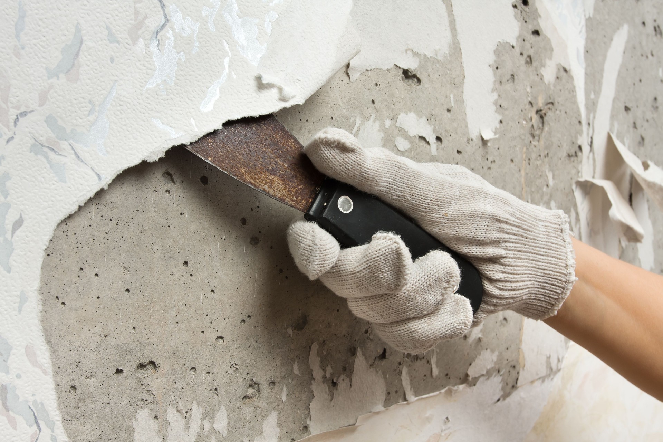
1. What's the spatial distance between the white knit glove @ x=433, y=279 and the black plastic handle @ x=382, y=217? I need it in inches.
Around 1.7 inches.
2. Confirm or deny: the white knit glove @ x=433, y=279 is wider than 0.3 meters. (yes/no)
No
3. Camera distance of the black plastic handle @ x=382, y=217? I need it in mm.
It's about 298 millimeters away.
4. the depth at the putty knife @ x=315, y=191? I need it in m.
I'd estimate 0.298 meters.
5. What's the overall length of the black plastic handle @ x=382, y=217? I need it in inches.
It measures roughly 4.0 inches.
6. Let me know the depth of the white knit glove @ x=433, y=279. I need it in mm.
About 289 millimeters.
